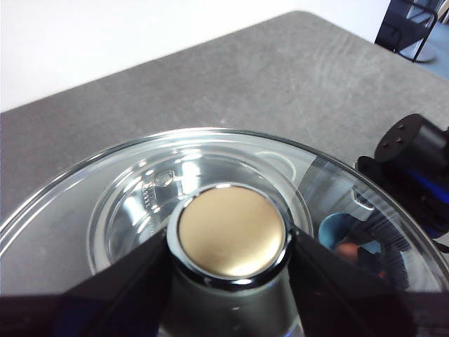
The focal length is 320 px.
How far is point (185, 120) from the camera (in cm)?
65.3
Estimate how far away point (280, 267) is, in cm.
9.9
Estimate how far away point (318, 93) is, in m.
0.733
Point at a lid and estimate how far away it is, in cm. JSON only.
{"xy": [63, 249], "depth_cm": 17.9}
